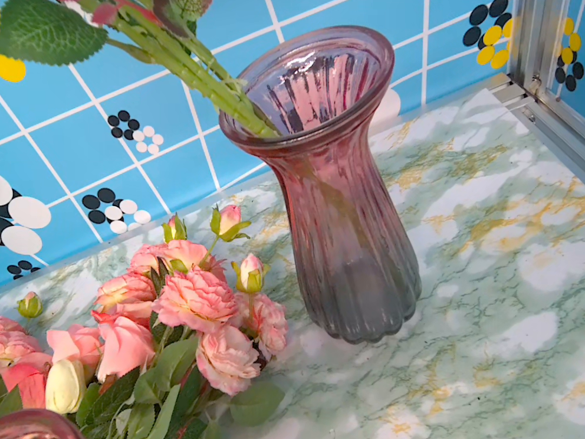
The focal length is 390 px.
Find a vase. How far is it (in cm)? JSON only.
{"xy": [316, 84], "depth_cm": 24.4}
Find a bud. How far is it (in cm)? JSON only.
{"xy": [29, 307], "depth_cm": 51.8}
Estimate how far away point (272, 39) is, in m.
0.459
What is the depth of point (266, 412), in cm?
32.0
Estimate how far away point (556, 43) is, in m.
0.452
